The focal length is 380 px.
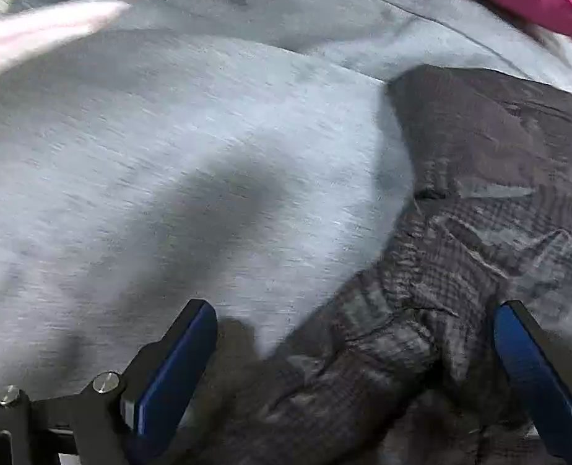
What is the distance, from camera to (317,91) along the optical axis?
220 mm

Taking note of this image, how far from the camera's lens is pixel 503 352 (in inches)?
3.62

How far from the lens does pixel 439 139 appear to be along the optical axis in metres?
0.158

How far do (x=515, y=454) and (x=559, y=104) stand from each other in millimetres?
245

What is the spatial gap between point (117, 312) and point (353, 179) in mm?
121

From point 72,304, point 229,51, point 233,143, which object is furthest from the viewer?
point 229,51

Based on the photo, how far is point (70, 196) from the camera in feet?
0.453

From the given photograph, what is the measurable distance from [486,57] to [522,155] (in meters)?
0.169

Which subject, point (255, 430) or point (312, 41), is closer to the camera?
point (255, 430)

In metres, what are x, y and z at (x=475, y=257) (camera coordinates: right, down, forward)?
(0.064, 0.010, 0.118)

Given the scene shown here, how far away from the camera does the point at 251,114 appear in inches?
7.60

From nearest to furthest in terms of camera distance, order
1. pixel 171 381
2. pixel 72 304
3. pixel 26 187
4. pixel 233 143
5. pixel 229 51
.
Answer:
pixel 171 381
pixel 72 304
pixel 26 187
pixel 233 143
pixel 229 51

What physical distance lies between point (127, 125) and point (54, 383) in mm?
125

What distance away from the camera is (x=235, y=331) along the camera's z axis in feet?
0.400

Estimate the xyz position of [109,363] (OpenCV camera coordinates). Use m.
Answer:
(-0.054, 0.040, 0.102)

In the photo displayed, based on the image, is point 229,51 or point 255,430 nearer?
point 255,430

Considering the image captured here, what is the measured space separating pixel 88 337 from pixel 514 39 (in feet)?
1.274

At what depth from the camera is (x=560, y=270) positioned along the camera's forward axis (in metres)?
0.117

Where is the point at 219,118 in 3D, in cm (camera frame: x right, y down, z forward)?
(-3.5, -5.7, 18.7)

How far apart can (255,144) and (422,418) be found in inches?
5.42

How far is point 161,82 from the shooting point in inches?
7.88

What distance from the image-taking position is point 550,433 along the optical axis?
6.1 centimetres

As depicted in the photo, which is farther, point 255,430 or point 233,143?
point 233,143
